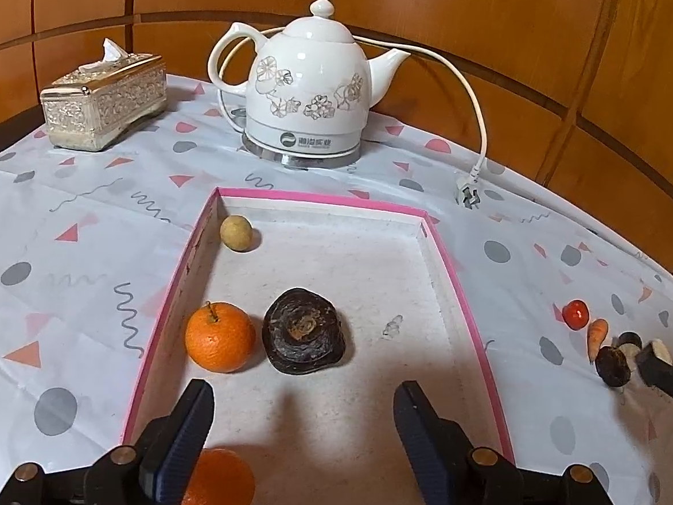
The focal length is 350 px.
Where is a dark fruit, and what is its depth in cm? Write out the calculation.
Pixel: (303, 338)
Endpoints: (289, 289), (312, 371)
Span in pixels = sqrt((312 - 289)**2 + (371 - 289)**2) = 85 px
Physical span ~ 4.8 cm
Depth = focal length * physical span / span in pixels = 350 * 4.8 / 85 = 19.8 cm
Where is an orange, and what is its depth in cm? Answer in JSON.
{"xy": [220, 488], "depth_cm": 12.0}
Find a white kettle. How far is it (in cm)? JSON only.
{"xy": [310, 89], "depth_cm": 31.8}
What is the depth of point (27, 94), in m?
0.62
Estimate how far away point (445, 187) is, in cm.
39.8
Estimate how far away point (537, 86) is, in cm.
34.1
